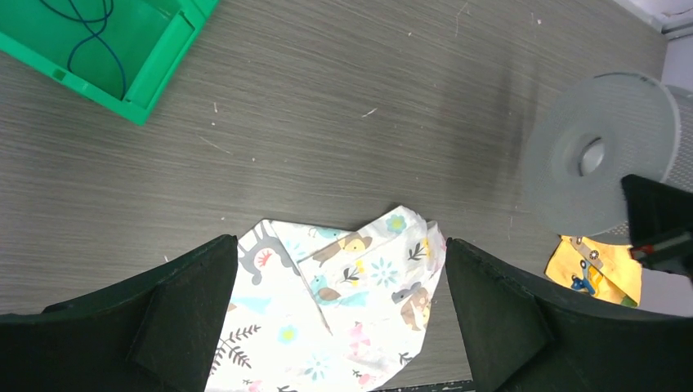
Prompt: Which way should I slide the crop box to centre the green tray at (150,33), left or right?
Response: Left

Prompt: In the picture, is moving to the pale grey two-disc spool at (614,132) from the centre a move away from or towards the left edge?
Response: Away from

